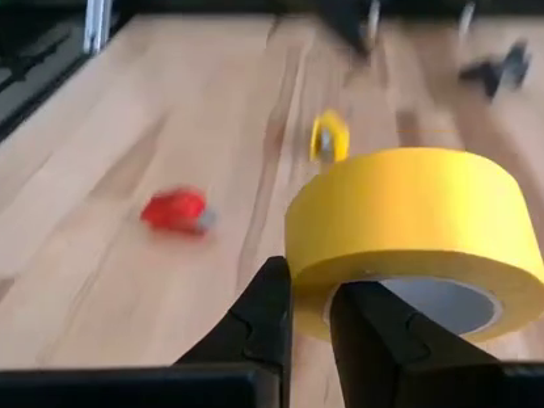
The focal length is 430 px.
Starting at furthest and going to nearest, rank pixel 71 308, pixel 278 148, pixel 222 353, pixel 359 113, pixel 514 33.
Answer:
pixel 514 33, pixel 359 113, pixel 278 148, pixel 71 308, pixel 222 353

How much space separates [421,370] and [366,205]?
0.040 meters

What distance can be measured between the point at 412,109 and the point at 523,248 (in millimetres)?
293

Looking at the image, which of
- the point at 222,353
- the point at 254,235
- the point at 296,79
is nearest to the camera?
the point at 222,353

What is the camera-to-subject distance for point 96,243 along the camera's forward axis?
0.265 meters

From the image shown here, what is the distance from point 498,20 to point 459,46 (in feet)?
0.321

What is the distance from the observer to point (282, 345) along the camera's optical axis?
0.212ft

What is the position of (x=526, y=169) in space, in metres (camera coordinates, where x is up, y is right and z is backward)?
(0.024, 0.177, -0.292)

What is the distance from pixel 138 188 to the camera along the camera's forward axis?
0.995ft

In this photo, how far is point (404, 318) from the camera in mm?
72

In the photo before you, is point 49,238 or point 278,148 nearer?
point 49,238

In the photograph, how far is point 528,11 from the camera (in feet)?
1.656

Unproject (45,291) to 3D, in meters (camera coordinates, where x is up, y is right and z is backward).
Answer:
(-0.049, -0.128, -0.238)

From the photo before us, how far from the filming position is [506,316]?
0.104 metres

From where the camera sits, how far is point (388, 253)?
0.269 feet

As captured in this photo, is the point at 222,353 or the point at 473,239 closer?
the point at 222,353

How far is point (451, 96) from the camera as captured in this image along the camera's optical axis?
1.223 ft

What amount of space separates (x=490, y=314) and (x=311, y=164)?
0.710ft

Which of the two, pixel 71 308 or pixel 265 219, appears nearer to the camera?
pixel 71 308

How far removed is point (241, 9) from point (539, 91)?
36.7 centimetres

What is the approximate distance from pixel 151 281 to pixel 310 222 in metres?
0.167

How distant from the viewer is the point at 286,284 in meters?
0.088

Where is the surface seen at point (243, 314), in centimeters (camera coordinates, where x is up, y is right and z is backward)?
(-1.9, -0.5, -7.4)
